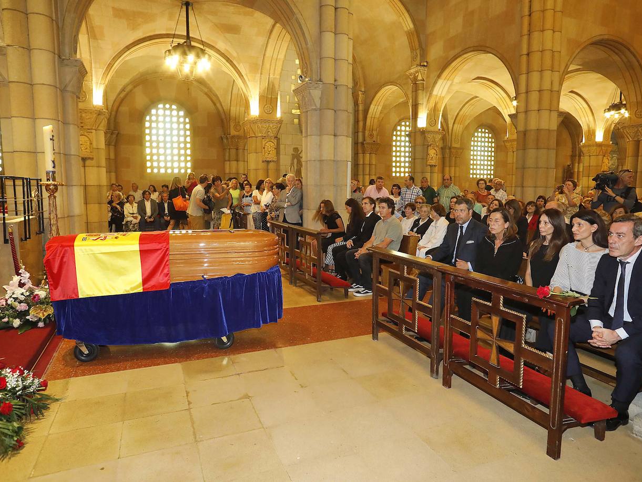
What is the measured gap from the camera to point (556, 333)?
2.53 meters

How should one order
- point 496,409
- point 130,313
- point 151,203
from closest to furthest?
point 496,409
point 130,313
point 151,203

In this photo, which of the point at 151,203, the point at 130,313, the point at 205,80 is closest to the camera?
the point at 130,313

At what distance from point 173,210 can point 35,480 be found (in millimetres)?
9786

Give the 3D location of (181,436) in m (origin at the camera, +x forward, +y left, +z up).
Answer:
(2.81, 0.89, -1.24)

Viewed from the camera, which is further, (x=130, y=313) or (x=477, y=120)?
(x=477, y=120)

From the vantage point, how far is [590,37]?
11221 millimetres

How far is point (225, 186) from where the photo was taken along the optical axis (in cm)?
1029

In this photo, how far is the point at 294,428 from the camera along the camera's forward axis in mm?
2893

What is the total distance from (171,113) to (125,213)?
6.82 meters

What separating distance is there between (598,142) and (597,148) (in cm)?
29

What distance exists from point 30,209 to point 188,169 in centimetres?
1304

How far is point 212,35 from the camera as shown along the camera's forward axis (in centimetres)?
1421

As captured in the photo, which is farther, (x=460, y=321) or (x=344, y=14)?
(x=344, y=14)

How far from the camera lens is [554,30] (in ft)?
34.3

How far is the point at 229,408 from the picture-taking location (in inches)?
124

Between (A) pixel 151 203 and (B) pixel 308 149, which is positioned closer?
(B) pixel 308 149

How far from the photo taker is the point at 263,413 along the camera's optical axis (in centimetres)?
308

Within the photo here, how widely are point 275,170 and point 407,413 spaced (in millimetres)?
13081

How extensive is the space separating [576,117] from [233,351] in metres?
20.7

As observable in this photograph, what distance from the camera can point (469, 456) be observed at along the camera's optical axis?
2574 mm

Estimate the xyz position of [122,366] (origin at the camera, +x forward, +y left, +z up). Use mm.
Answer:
(3881, 1731, -1097)

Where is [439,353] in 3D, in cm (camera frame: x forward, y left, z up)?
(367, -101, -96)
